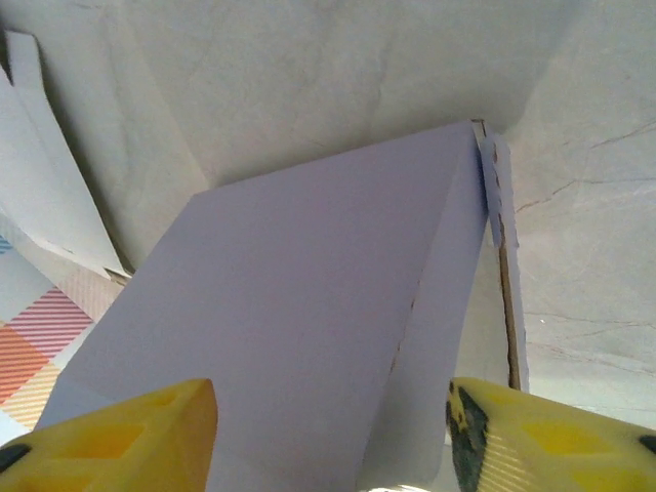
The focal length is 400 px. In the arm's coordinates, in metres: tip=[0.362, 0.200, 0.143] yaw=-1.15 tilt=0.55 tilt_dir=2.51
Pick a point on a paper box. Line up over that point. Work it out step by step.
Paper box: at (309, 297)
Where the gripper would land: (380, 306)
Error right in the picture ≈ -0.026 m
Error up in the picture ≈ -0.015 m, after correcting for the viewing angle (in raw pixels, the point is above the landing spot)
Picture right, in the arm's axes = (cos(yaw), sin(yaw)) = (cos(-1.15), sin(-1.15)) = (0.408, -0.913)
Picture up, in the arm's axes = (-sin(yaw), cos(yaw)) = (0.913, 0.408)
Move = error right × picture right + error up × picture up = -0.026 × (0.408, -0.913) + (-0.015) × (0.913, 0.408) = (-0.024, 0.018) m
Goal = tip + move = (0.362, 0.200) + (-0.024, 0.018) = (0.338, 0.218) m
Length of the move = √((-0.024)² + 0.018²) = 0.030 m
Lined up before moving (within 0.02 m)? 0.030 ≥ 0.02, so no
